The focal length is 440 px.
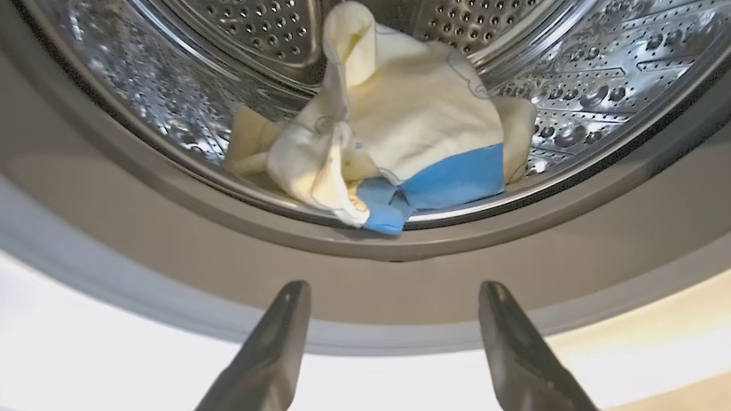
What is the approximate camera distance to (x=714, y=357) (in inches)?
8.23

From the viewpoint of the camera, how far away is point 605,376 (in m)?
0.234

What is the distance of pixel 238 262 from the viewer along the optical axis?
20.6 centimetres

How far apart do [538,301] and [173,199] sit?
17.4 cm

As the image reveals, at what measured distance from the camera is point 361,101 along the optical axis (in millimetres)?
275

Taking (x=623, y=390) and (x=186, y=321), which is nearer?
(x=186, y=321)

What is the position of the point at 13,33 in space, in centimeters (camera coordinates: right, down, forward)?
(-12.0, -5.9, 15.6)

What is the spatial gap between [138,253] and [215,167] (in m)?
0.077

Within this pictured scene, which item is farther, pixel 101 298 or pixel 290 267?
pixel 290 267

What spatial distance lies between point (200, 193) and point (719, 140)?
0.750 ft

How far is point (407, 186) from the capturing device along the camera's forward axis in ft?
0.823

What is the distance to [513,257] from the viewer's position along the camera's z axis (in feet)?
0.699

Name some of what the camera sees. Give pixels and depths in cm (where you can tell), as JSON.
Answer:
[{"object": "steel drum", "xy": [585, 11]}, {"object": "grey door seal", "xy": [97, 189], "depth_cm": 17.2}, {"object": "clothes", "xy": [399, 127], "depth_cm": 25.8}]

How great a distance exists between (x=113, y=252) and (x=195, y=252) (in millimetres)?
35

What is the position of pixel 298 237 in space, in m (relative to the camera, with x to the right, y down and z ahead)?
(-0.035, 0.018, 0.234)

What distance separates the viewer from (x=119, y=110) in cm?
20.4

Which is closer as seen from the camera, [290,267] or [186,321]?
[186,321]

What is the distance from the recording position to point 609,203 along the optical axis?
205mm
